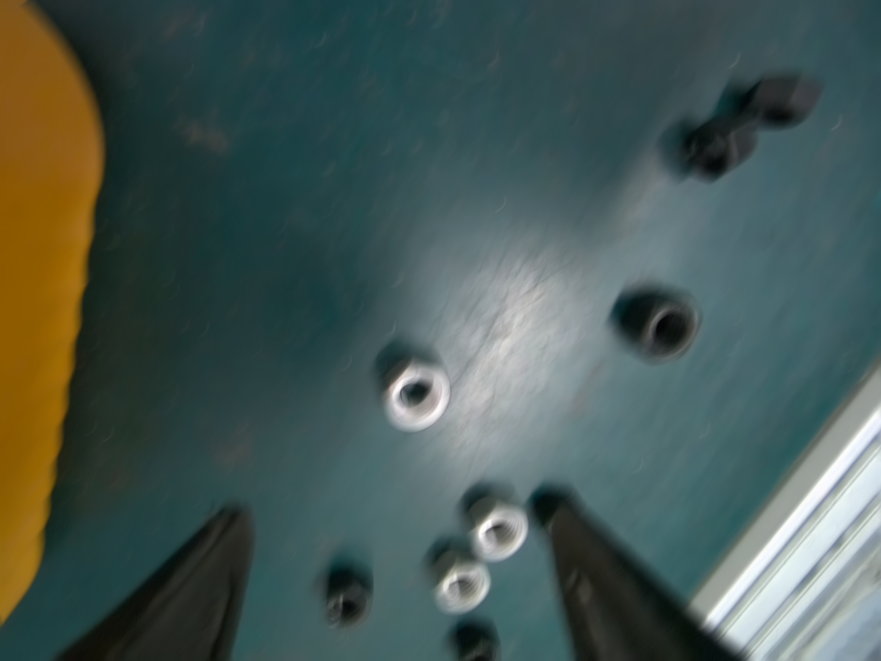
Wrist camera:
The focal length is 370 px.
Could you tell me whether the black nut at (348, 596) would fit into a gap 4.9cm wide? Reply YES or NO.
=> YES
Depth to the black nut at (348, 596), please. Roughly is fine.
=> 17cm
